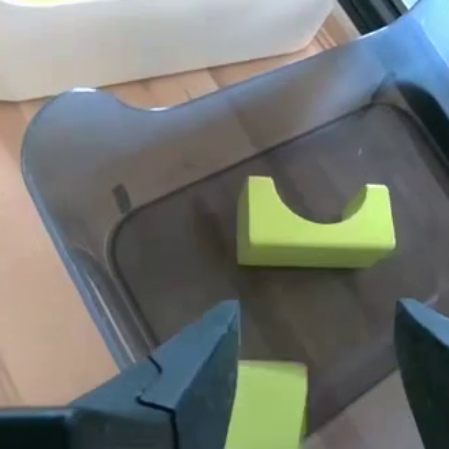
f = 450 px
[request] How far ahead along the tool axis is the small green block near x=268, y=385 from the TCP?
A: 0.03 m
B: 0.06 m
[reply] A
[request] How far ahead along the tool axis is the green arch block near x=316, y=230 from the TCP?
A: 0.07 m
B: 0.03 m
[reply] A
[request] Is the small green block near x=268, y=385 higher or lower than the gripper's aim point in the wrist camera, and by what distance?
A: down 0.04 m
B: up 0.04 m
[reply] A
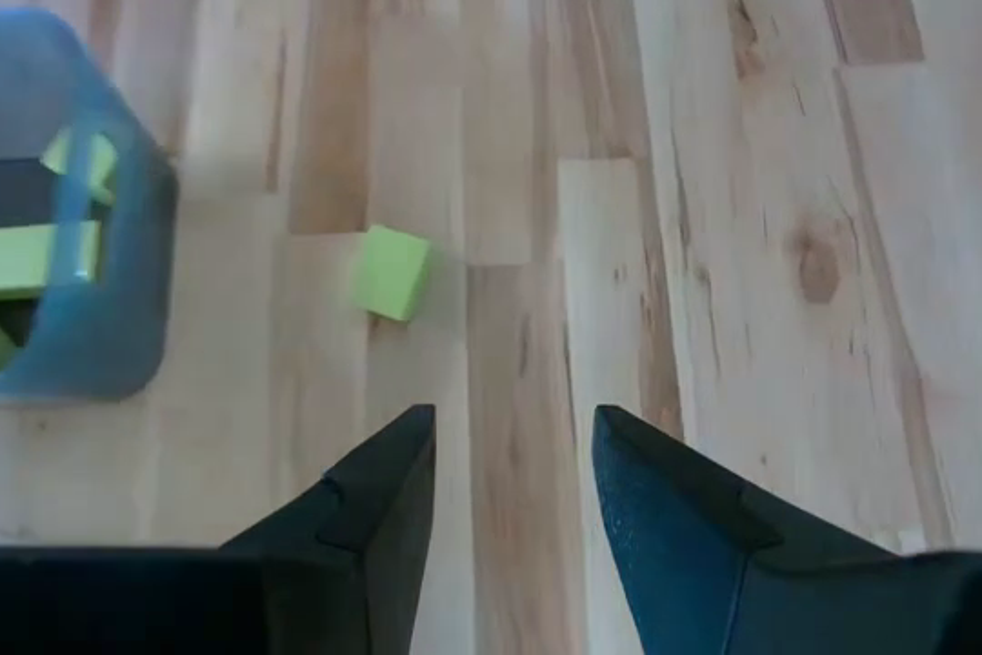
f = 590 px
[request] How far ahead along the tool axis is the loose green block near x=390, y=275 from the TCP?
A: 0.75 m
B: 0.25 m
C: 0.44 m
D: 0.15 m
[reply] D
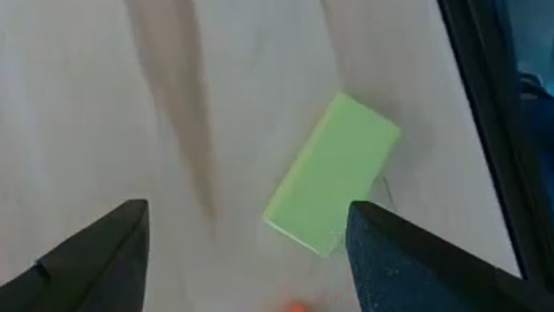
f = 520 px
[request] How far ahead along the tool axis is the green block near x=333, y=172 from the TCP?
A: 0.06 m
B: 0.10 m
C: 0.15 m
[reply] B
